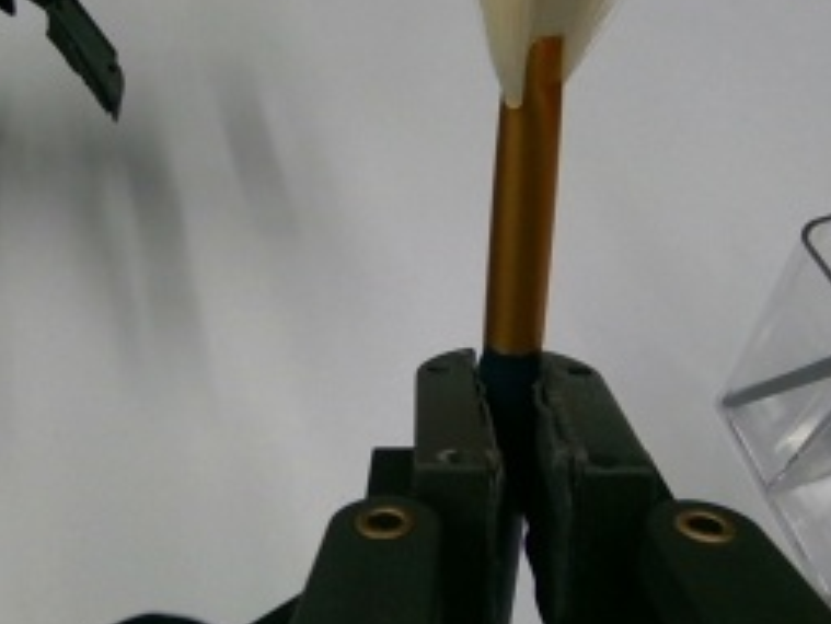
The longest side of the gold ferrule at pixel column 530, row 123 is approximately 1.5 in.
